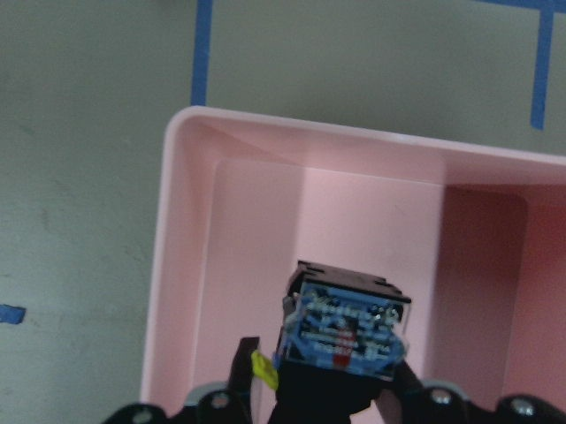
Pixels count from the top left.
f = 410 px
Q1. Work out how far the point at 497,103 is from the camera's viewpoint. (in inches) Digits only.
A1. 11

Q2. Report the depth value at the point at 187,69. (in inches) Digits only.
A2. 11

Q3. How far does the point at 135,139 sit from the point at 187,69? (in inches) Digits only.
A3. 2

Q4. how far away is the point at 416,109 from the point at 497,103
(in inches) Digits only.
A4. 2

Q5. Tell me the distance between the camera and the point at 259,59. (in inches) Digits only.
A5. 11

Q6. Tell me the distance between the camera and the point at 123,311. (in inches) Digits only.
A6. 11

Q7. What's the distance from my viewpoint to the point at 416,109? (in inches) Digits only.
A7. 11

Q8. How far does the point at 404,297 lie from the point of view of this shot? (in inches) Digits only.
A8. 5

